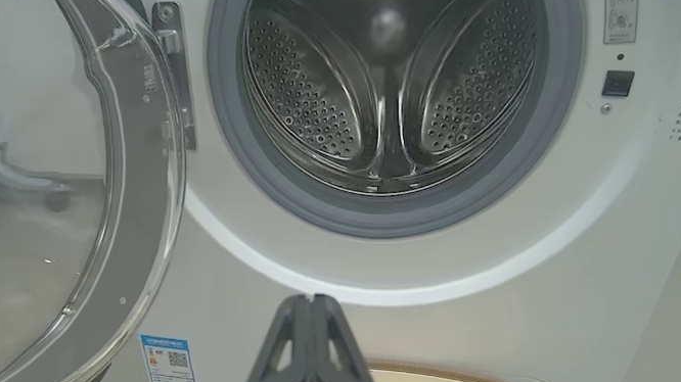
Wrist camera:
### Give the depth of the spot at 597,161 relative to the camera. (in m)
0.475 m.

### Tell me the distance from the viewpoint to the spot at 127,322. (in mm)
309 mm.

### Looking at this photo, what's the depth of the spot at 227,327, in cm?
59.0 cm.

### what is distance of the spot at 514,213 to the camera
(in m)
0.509 m.

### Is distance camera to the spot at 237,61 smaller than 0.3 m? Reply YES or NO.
NO.

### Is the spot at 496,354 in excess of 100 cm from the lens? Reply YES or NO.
NO.

